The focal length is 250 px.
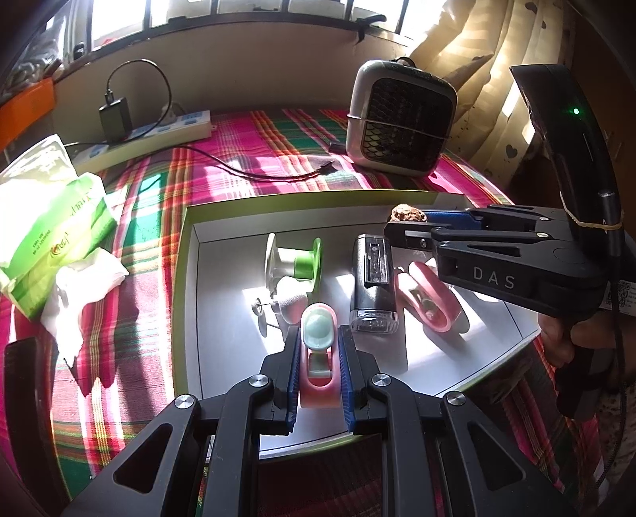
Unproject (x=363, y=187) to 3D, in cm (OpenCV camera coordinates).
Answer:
(4.7, -8.5, 23.8)

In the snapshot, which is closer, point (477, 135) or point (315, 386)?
point (315, 386)

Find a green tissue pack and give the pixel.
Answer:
(47, 234)

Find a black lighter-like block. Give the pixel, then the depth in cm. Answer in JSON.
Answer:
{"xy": [374, 284], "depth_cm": 13.6}

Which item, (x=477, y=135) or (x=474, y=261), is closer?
(x=474, y=261)

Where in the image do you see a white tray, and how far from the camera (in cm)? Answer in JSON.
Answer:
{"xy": [223, 318], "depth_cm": 13.4}

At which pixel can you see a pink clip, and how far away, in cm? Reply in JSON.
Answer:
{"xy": [429, 298], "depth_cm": 14.2}

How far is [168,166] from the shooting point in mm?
232

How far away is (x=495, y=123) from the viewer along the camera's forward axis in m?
0.468

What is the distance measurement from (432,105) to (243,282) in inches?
9.80

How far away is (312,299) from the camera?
139 mm

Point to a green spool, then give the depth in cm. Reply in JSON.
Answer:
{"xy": [296, 263], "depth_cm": 13.4}

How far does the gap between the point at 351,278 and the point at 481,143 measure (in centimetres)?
69.6

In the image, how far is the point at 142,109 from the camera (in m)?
0.313

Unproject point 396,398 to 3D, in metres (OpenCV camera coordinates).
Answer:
(0.025, 0.041, 0.068)

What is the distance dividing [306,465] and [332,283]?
0.365 ft

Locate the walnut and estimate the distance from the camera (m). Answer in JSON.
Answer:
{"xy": [408, 214], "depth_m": 0.165}

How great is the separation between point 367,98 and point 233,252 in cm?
19.5

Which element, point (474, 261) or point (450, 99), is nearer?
point (474, 261)

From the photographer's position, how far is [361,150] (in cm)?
24.0

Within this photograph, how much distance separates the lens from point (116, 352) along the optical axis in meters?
0.108

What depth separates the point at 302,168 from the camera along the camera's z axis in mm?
247

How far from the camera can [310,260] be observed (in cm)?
13.6
